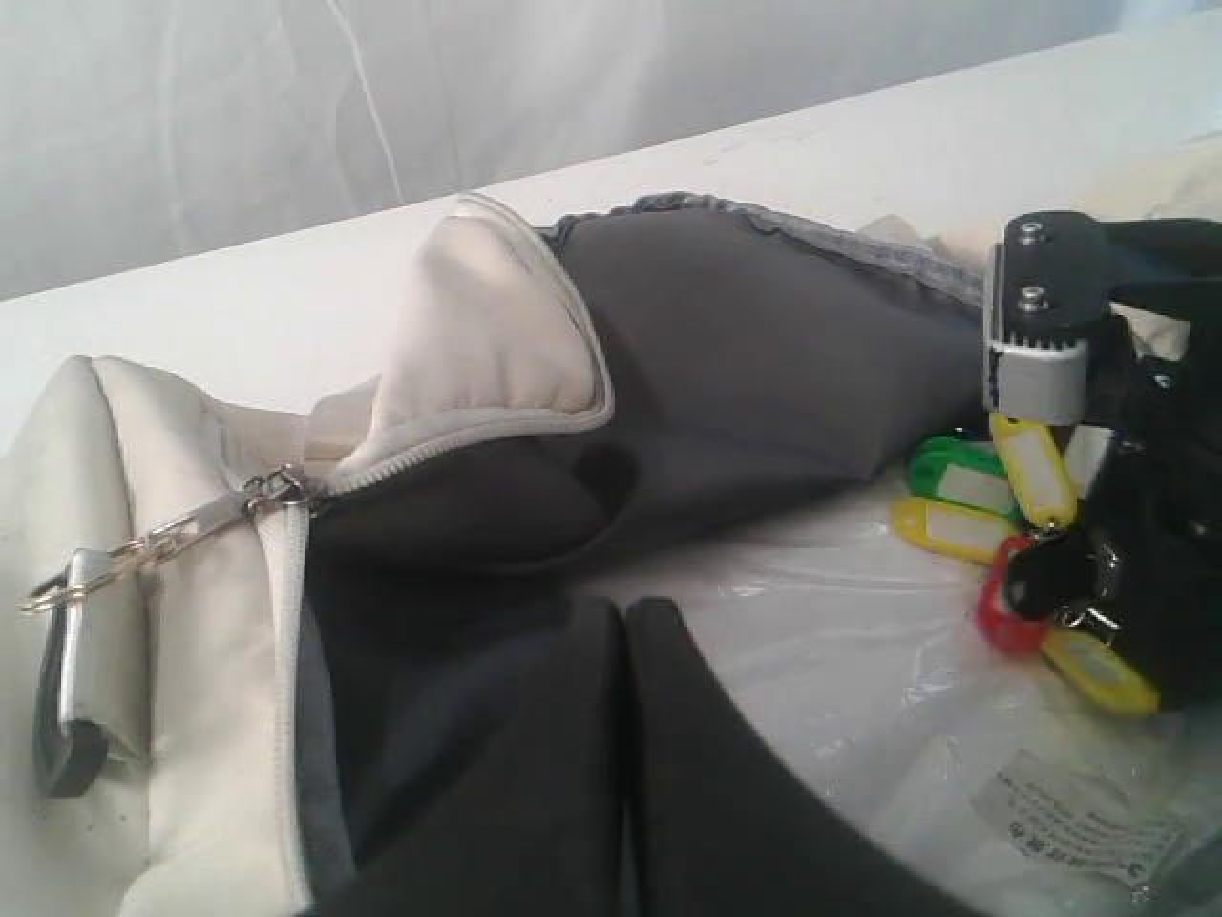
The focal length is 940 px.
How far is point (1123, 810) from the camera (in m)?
0.246
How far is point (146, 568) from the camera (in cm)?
17.3
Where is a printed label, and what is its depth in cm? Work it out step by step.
Pixel: (1058, 816)
Edge pixels: (1057, 864), (1092, 781)
Apparent span = √((1092 − 1057)² + (864 − 781)²) = 90 px
Real span ≈ 2.5 cm
Depth = focal length × real span ÷ apparent span = 940 × 2.5 ÷ 90 = 26.1 cm
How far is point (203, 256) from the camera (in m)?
0.624
